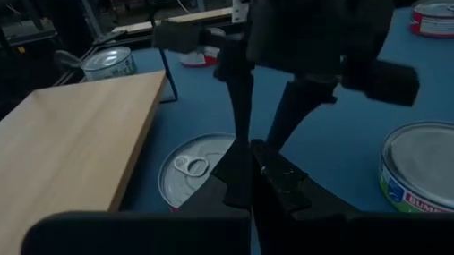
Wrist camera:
[request] left/right distance from the fingertips to the red-sided tin @ x=445, y=17
Roughly is fine.
[reply] Right by 29 centimeters.
[request] how far up or down should you move the gripper, in its own frame, to line up on the red-sided tin @ x=445, y=17? Roughly is fine.
[reply] Up by 3 centimeters.
[request] if the hand moves 61 centimeters straight ahead, does it still fall short of the red-sided tin @ x=445, y=17
True or false?
[reply] False.
